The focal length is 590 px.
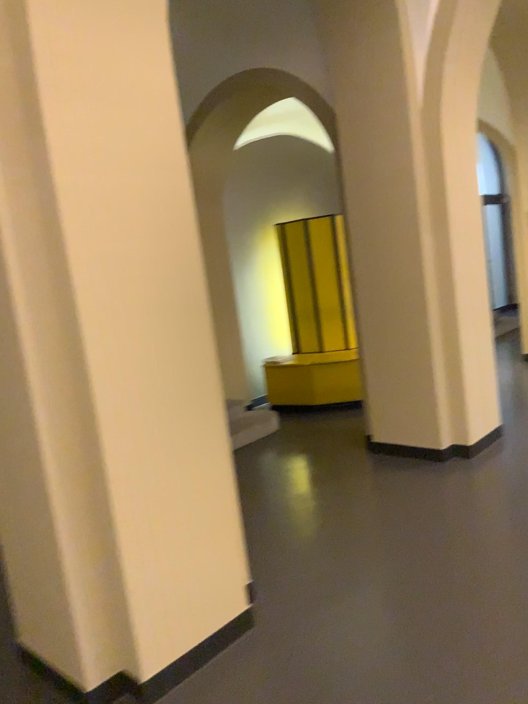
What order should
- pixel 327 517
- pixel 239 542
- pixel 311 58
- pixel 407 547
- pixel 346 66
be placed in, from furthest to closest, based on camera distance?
pixel 311 58 → pixel 346 66 → pixel 327 517 → pixel 407 547 → pixel 239 542

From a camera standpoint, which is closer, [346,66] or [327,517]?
[327,517]

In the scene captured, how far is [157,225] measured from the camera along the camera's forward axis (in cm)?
210

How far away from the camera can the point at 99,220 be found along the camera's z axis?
1.93 metres

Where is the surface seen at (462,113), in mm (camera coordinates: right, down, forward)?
(1278, -1485, 3762)

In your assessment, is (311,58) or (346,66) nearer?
(346,66)

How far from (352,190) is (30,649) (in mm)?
3268

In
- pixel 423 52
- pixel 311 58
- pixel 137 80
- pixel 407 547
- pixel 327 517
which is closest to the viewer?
pixel 137 80

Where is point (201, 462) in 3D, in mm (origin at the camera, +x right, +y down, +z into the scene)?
(-236, 448, 2232)

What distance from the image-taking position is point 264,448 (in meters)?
4.87

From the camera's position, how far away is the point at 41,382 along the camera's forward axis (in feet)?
6.35

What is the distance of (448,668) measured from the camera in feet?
6.64

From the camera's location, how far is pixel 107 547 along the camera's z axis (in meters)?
2.09

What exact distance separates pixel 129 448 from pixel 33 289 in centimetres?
62

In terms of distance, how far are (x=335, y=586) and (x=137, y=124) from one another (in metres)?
2.08

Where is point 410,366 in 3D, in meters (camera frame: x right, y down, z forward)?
(1.01, 0.15, 4.03)

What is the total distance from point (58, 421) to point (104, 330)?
13.5 inches

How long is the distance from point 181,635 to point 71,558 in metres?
0.50

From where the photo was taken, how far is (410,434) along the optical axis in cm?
414

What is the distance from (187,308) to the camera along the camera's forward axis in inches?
86.7

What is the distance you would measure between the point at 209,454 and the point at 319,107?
3125 millimetres

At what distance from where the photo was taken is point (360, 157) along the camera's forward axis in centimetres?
399

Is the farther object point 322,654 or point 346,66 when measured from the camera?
point 346,66
